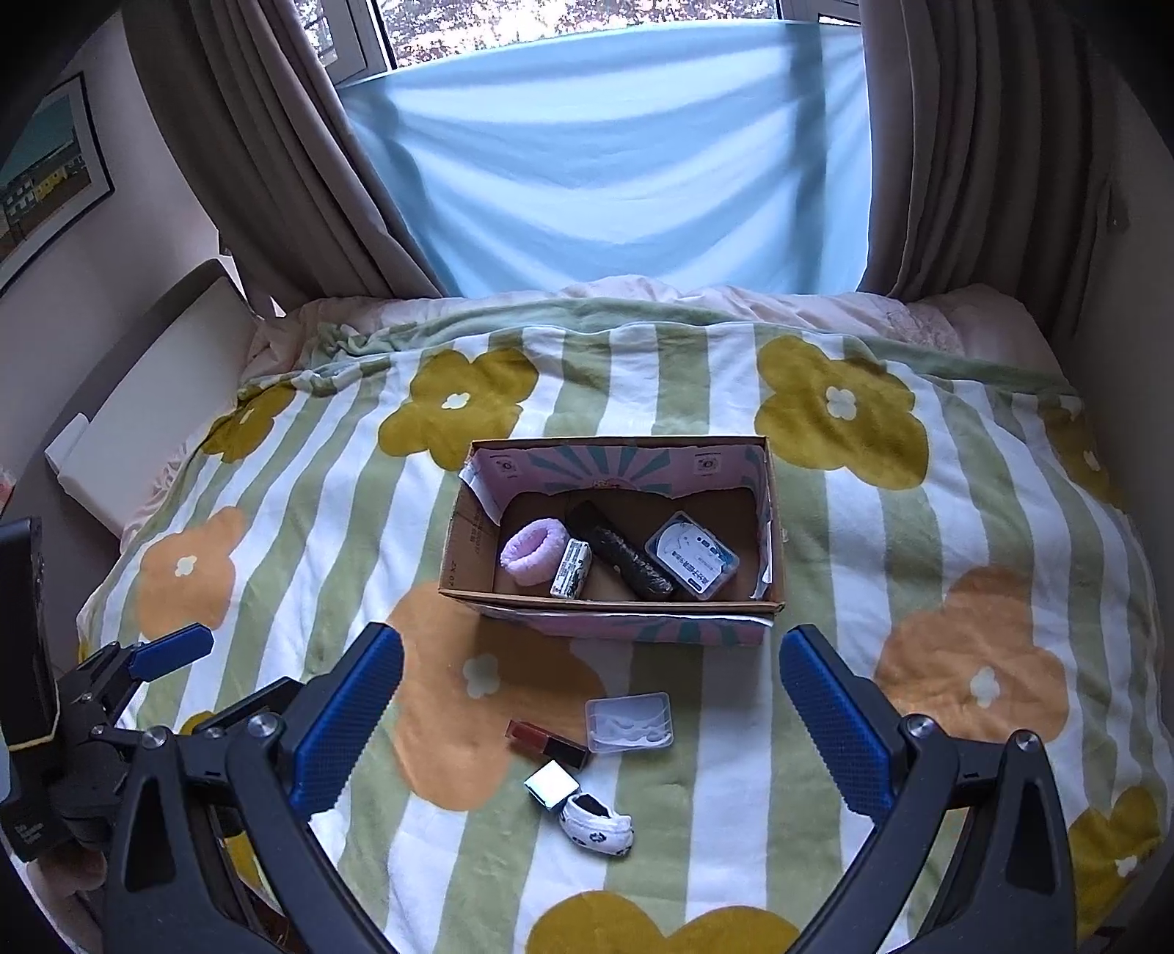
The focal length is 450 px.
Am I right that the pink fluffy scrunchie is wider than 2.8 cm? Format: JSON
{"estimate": true}

